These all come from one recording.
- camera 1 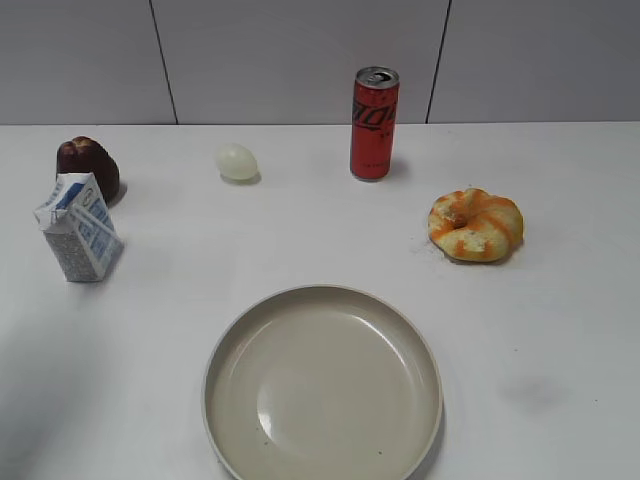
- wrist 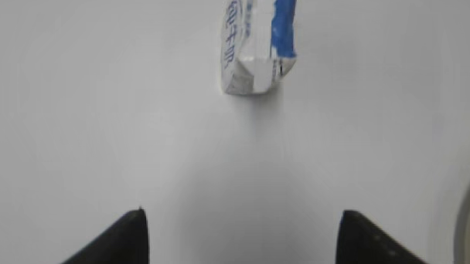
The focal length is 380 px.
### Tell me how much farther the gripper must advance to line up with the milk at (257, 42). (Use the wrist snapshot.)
That'd be 0.112 meters.

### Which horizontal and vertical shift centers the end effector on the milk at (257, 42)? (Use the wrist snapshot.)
Jog 0.009 meters right and 0.050 meters up.

